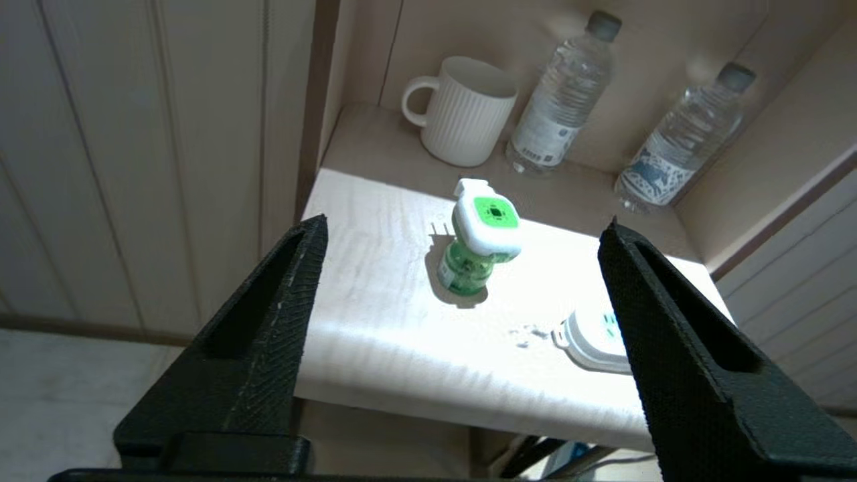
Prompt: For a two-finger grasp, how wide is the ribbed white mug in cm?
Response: 11.3

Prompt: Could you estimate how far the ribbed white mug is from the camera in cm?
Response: 46.3

